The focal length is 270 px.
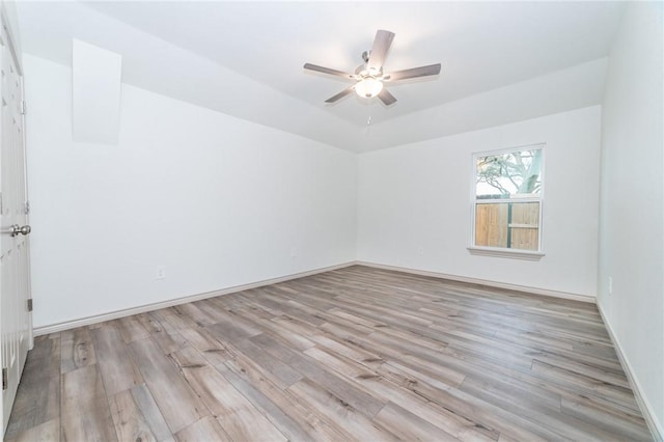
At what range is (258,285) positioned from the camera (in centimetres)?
380

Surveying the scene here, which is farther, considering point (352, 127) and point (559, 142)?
point (352, 127)

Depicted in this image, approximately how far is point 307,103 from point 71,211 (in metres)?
2.81

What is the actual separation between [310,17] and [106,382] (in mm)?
2893

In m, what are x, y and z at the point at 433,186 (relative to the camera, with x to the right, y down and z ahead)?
(1.70, -0.58, 4.46)

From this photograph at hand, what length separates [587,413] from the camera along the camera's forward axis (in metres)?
1.38

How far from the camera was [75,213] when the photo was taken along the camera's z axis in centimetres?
240

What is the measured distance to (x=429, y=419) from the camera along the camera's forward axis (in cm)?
133

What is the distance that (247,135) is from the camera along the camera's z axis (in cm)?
363

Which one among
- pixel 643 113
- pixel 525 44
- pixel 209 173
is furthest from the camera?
pixel 209 173

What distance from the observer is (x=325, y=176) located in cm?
485

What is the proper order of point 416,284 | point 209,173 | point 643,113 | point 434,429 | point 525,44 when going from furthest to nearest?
point 416,284, point 209,173, point 525,44, point 643,113, point 434,429

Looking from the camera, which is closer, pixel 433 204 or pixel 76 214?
pixel 76 214

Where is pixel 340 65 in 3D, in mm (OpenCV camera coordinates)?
(90, -1584, 2713)

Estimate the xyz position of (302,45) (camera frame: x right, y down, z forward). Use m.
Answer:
(-0.27, -1.60, 2.41)

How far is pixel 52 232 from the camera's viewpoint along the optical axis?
90.5 inches

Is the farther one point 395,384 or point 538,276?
point 538,276

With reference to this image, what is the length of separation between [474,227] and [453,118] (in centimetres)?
167

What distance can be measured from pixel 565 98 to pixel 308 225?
376 cm

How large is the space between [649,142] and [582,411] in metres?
1.48

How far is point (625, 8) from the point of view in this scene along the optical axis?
1930 mm

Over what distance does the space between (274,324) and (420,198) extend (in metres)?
3.25

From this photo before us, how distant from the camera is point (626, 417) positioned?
1.35m
